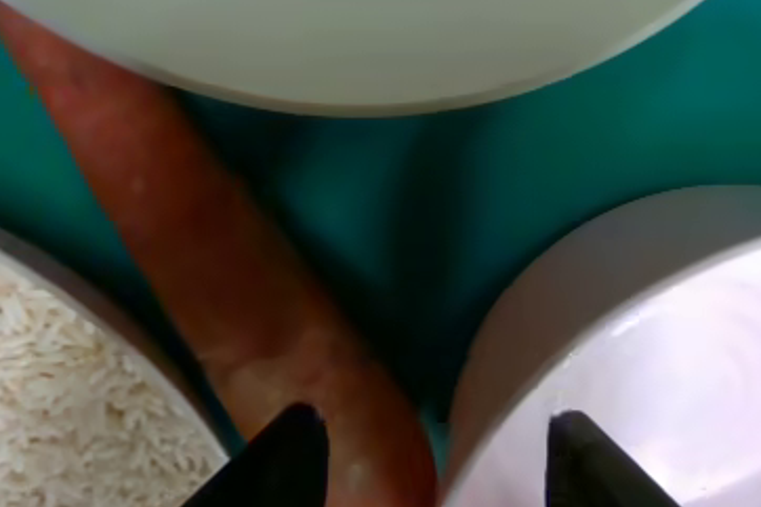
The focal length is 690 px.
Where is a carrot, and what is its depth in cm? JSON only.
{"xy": [257, 318], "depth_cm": 11.4}
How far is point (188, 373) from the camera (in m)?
0.127
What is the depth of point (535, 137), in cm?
12.9
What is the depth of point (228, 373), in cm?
11.6
